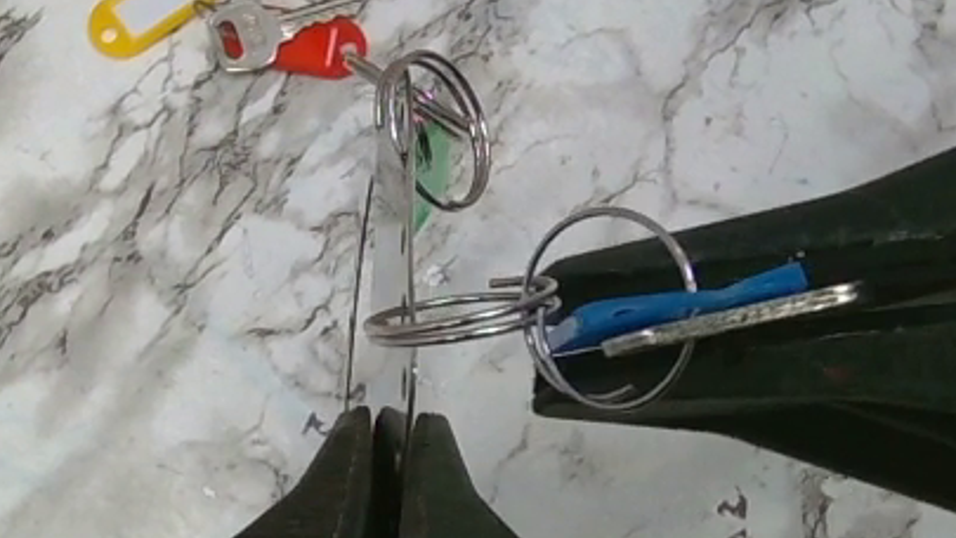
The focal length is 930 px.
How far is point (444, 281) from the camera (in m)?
0.304
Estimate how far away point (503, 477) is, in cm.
29.4
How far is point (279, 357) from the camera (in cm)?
29.7
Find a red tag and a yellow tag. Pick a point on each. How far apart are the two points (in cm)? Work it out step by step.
Red tag: at (319, 48), depth ≈ 31.4 cm
Yellow tag: at (152, 5), depth ≈ 31.3 cm
Offset in the image plane ≈ 5.9 cm
Depth offset = 31.4 - 31.3 = 0.1 cm
Distance = √(offset in the image plane² + depth offset²) = √(5.9² + 0.1²) = 5.9 cm
